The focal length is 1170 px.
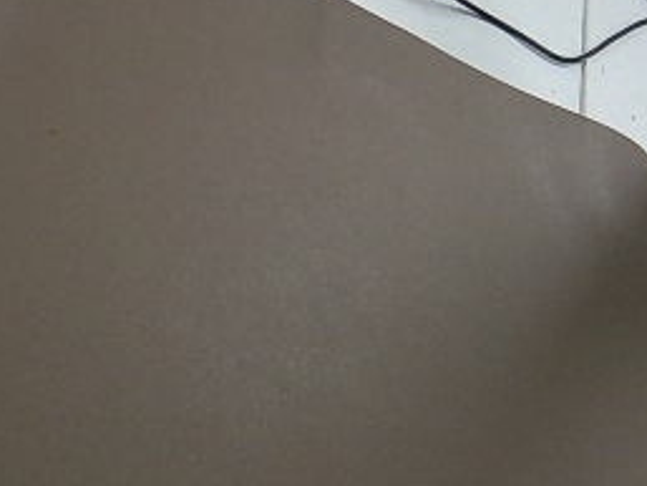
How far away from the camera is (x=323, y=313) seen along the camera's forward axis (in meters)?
0.378

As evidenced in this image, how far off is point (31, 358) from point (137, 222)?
5.7 centimetres

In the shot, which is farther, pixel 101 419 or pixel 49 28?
pixel 49 28

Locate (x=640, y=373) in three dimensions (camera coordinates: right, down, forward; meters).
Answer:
(0.114, 0.047, 0.440)

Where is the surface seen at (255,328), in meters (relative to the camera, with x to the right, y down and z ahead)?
(-0.021, 0.026, 0.362)

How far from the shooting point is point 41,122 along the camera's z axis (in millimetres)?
353

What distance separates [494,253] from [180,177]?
0.124 meters

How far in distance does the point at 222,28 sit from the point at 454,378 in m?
0.144

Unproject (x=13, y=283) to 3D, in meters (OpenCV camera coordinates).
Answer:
(-0.087, 0.011, 0.325)

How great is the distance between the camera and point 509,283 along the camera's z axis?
1.397ft

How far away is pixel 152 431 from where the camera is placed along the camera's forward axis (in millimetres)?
329

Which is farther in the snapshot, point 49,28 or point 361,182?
point 361,182

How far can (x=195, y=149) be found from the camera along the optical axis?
0.378 metres

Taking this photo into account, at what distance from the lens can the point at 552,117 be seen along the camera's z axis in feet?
1.565

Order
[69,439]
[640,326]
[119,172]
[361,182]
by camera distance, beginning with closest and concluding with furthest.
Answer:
[69,439], [119,172], [361,182], [640,326]

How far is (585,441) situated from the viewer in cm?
41.1

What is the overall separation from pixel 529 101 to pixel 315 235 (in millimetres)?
131

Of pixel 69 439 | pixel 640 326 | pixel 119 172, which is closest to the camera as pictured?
pixel 69 439

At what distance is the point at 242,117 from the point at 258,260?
0.054m

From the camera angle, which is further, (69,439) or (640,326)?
(640,326)

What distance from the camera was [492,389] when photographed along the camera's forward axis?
40.0 centimetres

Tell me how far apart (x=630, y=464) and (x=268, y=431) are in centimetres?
14.1

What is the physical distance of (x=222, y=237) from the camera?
37.0 cm
